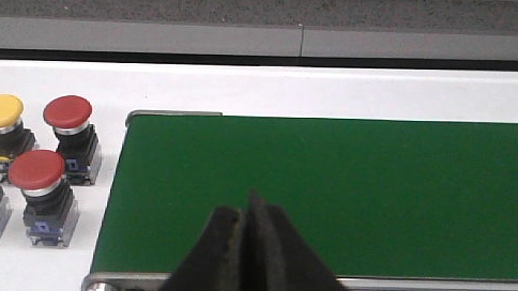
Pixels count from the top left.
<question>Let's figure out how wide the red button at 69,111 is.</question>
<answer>About 0.038 meters.</answer>
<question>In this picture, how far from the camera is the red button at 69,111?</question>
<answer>About 0.432 meters.</answer>
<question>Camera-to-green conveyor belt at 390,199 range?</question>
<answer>About 0.375 meters.</answer>
